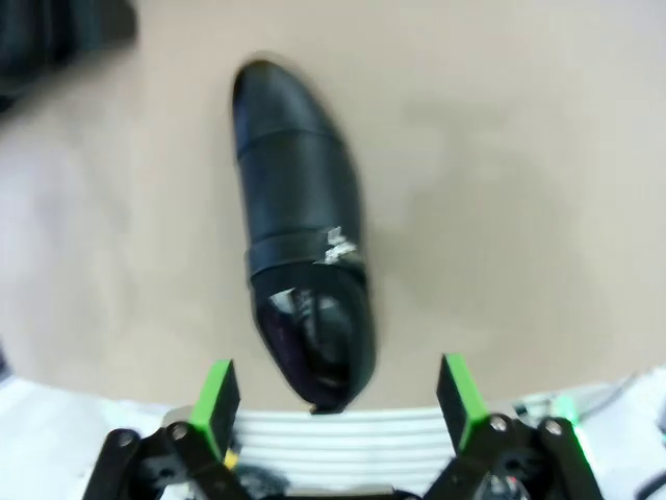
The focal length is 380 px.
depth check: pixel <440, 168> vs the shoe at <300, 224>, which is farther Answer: The farther one is pixel <440, 168>.
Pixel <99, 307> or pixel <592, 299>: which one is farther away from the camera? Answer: I'd go with pixel <99, 307>.
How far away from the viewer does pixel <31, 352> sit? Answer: Roughly 45.4 cm from the viewpoint.
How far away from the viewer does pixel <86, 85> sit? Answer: Maybe 31.0 cm.
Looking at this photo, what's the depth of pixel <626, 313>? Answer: Pixel <626, 313> sits about 28.7 cm away.
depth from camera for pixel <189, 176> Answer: Its depth is about 32.2 cm.
